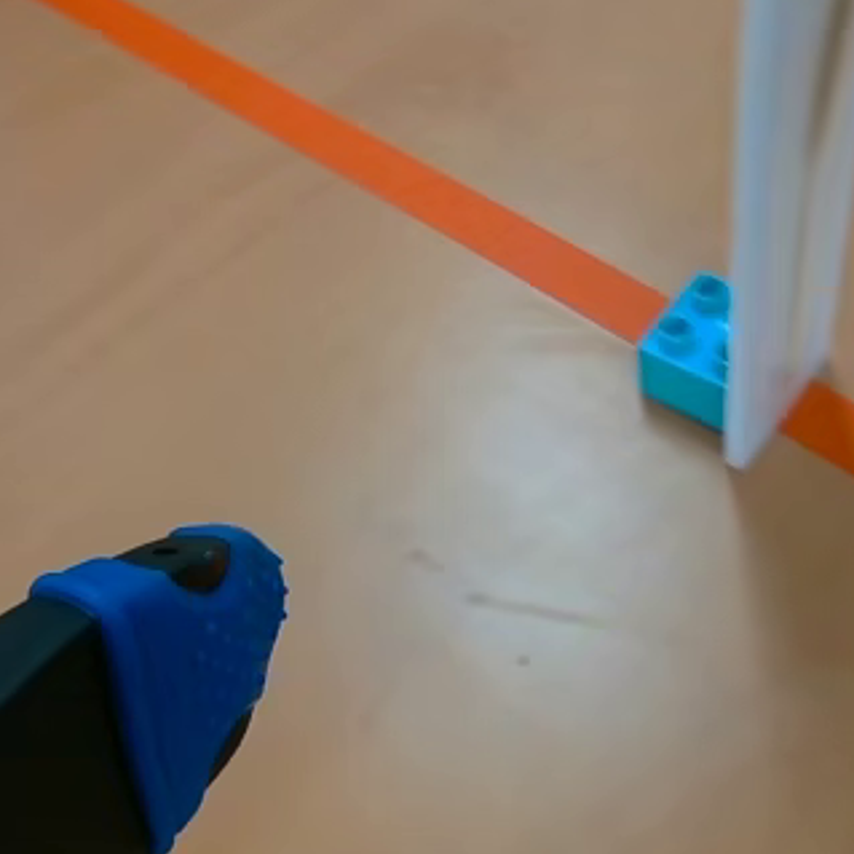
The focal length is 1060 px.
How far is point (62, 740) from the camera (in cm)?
8.8
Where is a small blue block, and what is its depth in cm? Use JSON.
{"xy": [681, 354], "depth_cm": 26.7}
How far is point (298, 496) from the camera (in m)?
0.28
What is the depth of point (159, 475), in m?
0.28
